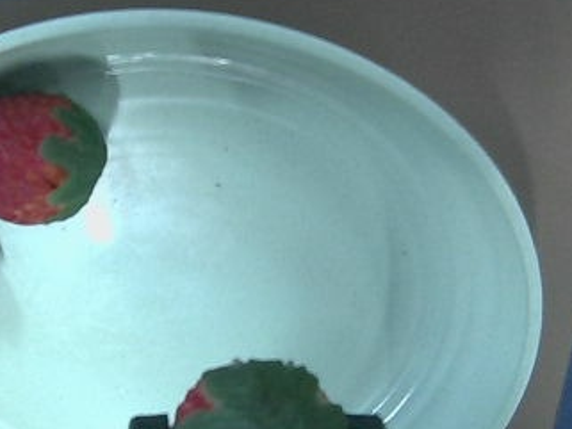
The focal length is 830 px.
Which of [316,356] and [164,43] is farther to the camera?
[316,356]

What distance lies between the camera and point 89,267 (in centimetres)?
21.9

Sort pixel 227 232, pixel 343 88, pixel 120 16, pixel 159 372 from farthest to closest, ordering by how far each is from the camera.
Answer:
pixel 159 372
pixel 227 232
pixel 343 88
pixel 120 16

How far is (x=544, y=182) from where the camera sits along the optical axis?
227 millimetres

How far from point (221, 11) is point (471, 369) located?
0.399ft

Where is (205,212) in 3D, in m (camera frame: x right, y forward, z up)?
(-0.021, 0.213, 0.000)

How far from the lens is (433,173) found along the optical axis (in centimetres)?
20.2

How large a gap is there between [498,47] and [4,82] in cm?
11.4

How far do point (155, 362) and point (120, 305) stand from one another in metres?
0.024

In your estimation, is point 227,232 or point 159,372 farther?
point 159,372

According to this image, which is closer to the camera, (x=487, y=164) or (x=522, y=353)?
(x=487, y=164)

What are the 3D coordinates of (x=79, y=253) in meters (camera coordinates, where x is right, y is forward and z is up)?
(-0.054, 0.216, -0.010)

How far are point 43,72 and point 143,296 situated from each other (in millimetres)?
73

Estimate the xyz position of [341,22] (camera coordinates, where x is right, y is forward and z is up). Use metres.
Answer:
(0.012, 0.195, 0.044)

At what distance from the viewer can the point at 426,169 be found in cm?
20.2

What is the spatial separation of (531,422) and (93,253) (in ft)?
0.517

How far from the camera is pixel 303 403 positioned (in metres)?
0.147

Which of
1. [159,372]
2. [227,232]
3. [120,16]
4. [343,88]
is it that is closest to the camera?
[120,16]

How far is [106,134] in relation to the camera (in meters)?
0.196

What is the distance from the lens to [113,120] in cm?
19.3

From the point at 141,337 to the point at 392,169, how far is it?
8.6 centimetres

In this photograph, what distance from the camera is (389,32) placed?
19.8 centimetres

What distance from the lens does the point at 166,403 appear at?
249mm
